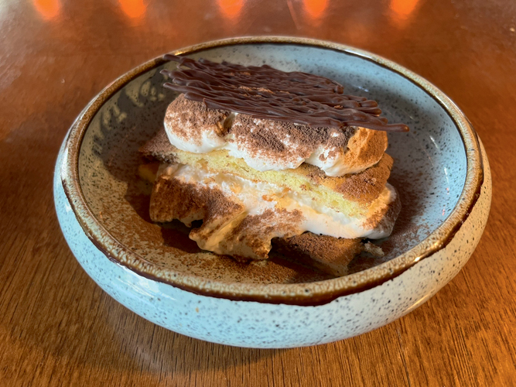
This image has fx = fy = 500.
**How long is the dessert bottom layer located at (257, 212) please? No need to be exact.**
The physical length of the dessert bottom layer located at (257, 212) comes to roughly 106mm.

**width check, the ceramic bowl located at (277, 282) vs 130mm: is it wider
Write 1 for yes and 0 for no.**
1

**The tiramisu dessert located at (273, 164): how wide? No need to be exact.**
The tiramisu dessert located at (273, 164) is approximately 107mm in width.

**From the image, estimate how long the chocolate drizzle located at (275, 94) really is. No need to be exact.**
At its longest, the chocolate drizzle located at (275, 94) measures roughly 110mm.

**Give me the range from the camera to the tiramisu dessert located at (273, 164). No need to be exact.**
The range from the camera to the tiramisu dessert located at (273, 164) is 207mm.

